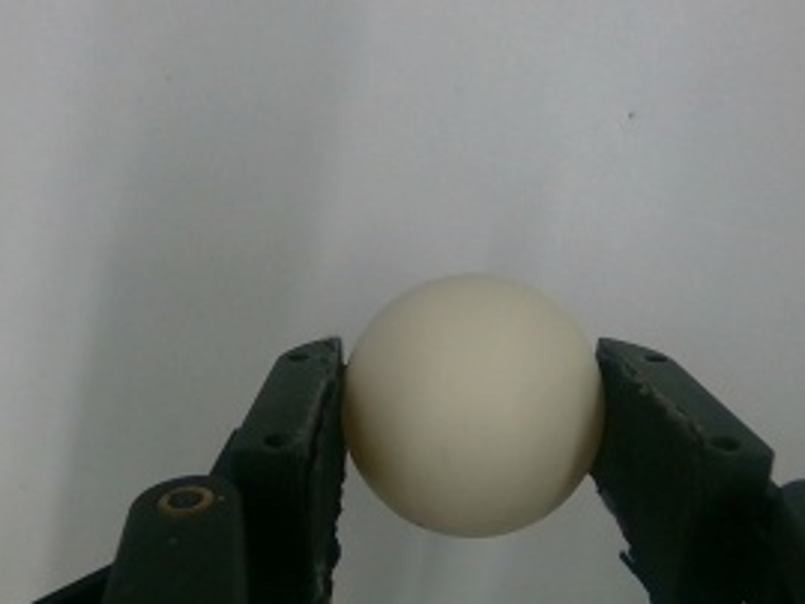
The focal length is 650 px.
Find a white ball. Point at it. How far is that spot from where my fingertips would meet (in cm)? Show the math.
Where the fingertips would meet: pixel (468, 393), depth ≈ 11.4 cm
White ball: pixel (471, 396), depth ≈ 7.8 cm
Ahead = object depth − fingertip depth = 7.8 − 11.4 = -3.6 cm
Right of the fingertips ≈ -0.3 cm
Down from the fingertips ≈ -0.2 cm
Total distance = √(ahead² + right² + down²) = √((-3.6)² + (-0.3)² + (-0.2)²) = 3.6 cm
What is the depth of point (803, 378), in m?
0.157
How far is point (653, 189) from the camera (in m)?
0.158
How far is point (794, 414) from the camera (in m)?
0.157
